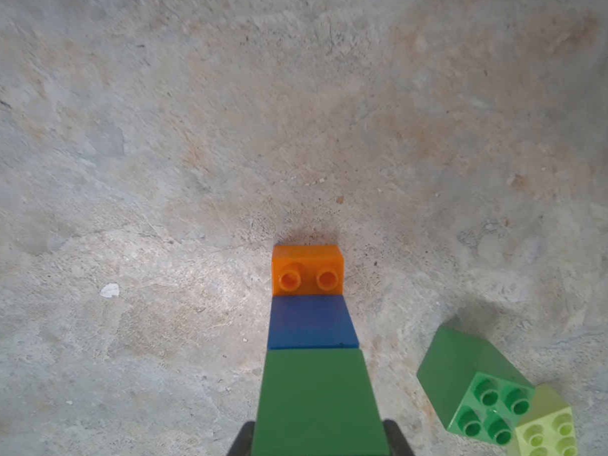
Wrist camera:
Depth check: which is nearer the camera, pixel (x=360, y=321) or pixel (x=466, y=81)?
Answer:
It looks like pixel (x=466, y=81) is nearer.
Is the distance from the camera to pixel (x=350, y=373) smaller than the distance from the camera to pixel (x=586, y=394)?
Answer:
yes
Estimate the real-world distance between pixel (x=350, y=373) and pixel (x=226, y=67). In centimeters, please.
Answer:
Just about 12.2 centimetres.
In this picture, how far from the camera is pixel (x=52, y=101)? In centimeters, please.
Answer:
14.6 centimetres.
